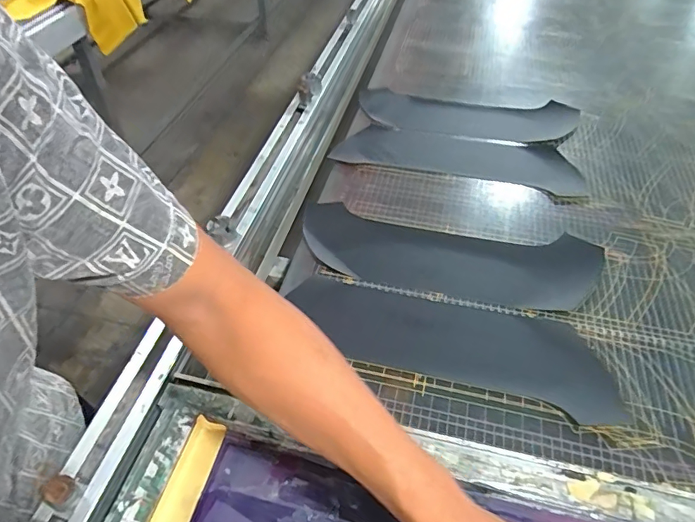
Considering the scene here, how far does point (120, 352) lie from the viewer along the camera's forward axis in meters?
1.46

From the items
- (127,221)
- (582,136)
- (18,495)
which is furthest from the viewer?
(582,136)

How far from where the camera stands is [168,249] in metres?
0.28

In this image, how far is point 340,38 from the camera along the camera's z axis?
1.08 metres

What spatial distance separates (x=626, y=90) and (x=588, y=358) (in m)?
0.69

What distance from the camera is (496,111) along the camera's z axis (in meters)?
0.94

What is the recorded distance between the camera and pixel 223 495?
1.532 ft

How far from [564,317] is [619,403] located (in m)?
0.12

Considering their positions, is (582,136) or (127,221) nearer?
(127,221)

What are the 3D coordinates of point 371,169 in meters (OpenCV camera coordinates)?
(0.042, -0.157, 0.815)

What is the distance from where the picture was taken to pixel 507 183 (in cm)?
79.8

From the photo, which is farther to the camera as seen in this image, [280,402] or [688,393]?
[688,393]

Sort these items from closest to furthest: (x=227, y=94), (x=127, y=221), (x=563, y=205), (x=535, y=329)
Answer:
1. (x=127, y=221)
2. (x=535, y=329)
3. (x=563, y=205)
4. (x=227, y=94)

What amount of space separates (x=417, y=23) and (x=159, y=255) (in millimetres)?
1238

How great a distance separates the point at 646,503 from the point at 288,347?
0.37 m

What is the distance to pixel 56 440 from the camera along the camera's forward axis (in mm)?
493

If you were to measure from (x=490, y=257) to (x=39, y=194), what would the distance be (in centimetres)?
57.3

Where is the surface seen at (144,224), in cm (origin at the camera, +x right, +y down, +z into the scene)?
(-11.5, -2.1, 26.8)

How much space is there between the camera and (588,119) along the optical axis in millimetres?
944

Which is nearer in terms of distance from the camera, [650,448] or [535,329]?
[650,448]

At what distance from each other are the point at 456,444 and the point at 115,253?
37.3 centimetres

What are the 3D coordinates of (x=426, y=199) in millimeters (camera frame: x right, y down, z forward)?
(130, -101, 774)

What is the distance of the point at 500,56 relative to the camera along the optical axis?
1127 millimetres
